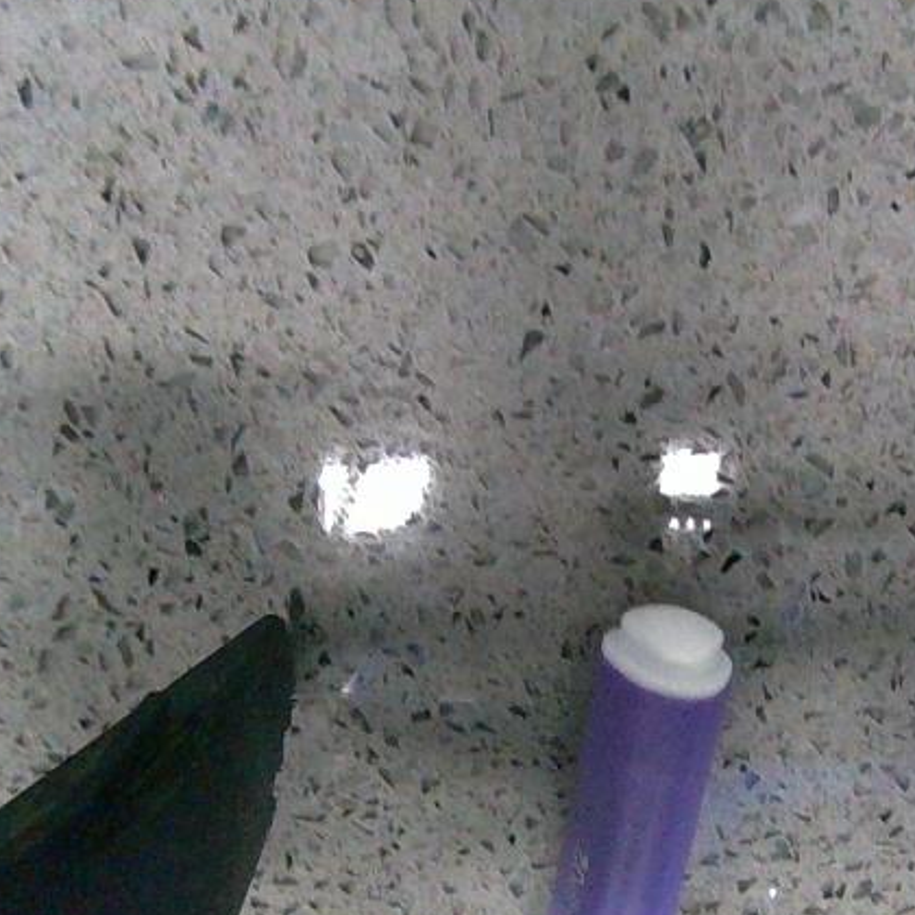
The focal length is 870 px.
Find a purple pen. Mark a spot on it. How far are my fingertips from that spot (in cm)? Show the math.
Where the fingertips would meet: pixel (633, 651), depth ≈ 10.2 cm
Purple pen: pixel (667, 667), depth ≈ 9.4 cm
Forward = object depth − fingertip depth = 9.4 − 10.2 = -0.8 cm
Right of the fingertips ≈ 0.3 cm
Down from the fingertips ≈ 0.0 cm
Total distance = √(forward² + right² + down²) = √((-0.8)² + 0.3² + 0.0²) = 0.9 cm
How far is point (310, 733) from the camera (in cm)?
10.3
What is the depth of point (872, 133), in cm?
9.1
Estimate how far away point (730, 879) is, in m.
0.108
